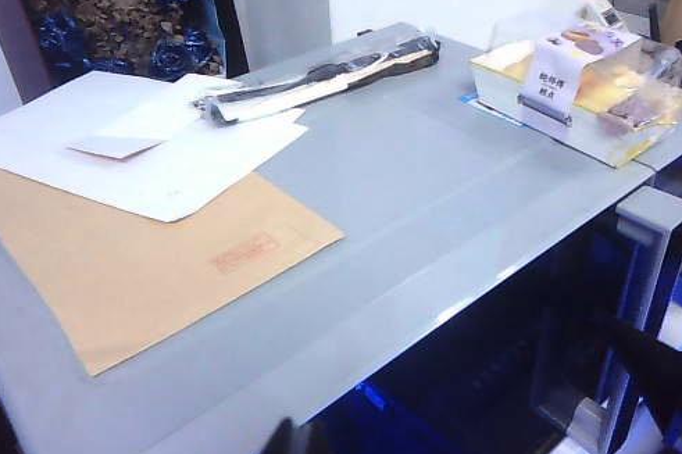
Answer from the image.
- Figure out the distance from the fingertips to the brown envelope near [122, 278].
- 0.262 metres
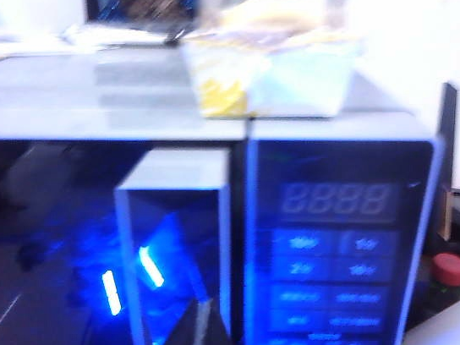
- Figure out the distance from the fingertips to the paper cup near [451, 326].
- 0.257 metres
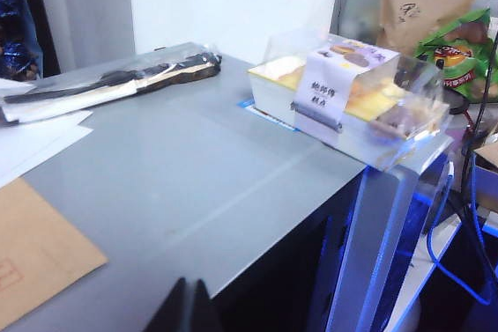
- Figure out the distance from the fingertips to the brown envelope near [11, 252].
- 0.140 metres
